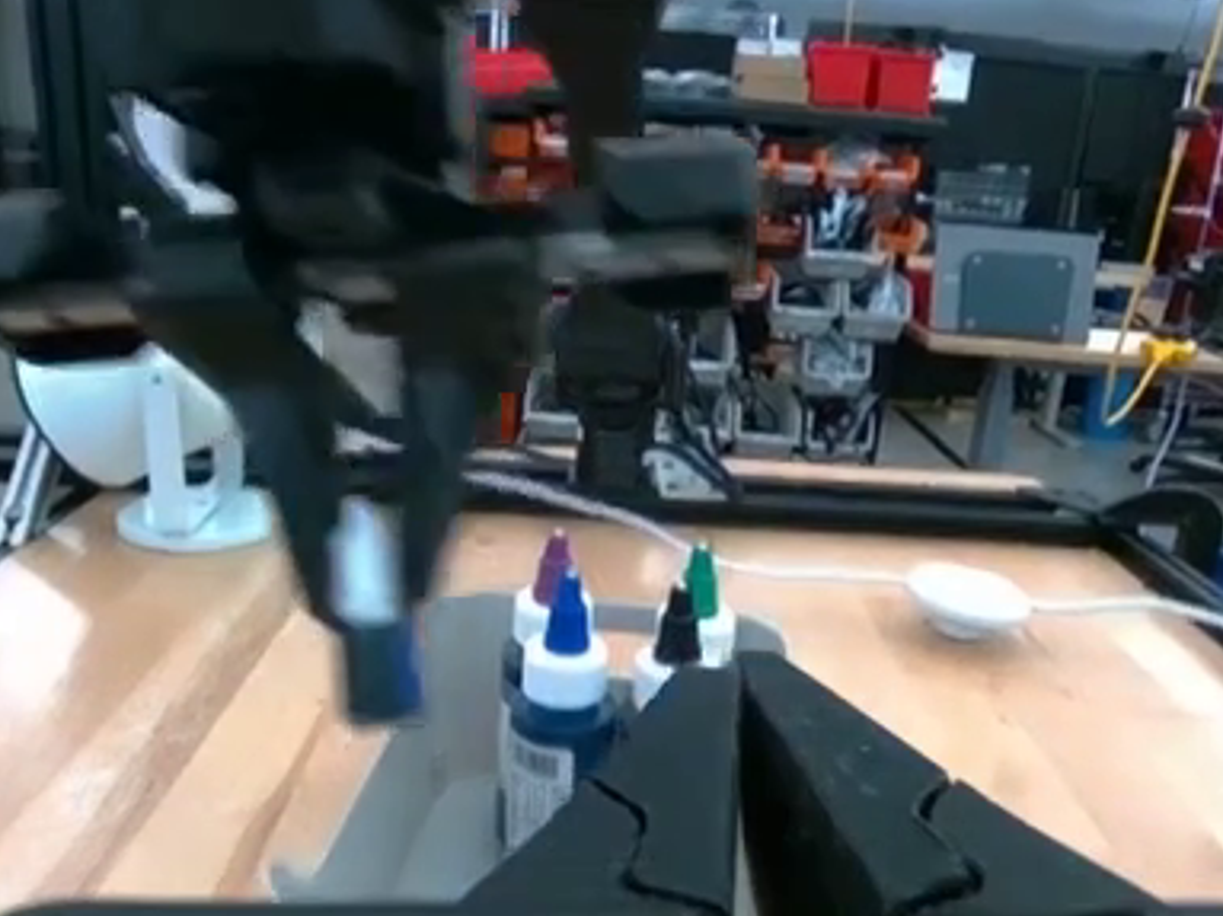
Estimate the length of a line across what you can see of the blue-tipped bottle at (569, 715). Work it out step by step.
True size ~ 3.2 cm
Edge pixels: (513, 704), (610, 723)
Size in the image = sqrt((610 - 513)**2 + (723 - 704)**2) = 99 px
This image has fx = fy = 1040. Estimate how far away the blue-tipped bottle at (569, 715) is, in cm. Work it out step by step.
Distance = focal length * true size / size in the image = 1040 * 3.2 / 99 = 33.6 cm
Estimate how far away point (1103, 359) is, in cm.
213.8
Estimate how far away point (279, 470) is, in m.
0.223
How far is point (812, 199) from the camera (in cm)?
211.6
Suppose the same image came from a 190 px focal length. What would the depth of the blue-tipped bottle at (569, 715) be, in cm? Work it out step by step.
Distance = focal length * true size / size in the image = 190 * 3.2 / 99 = 6.1 cm
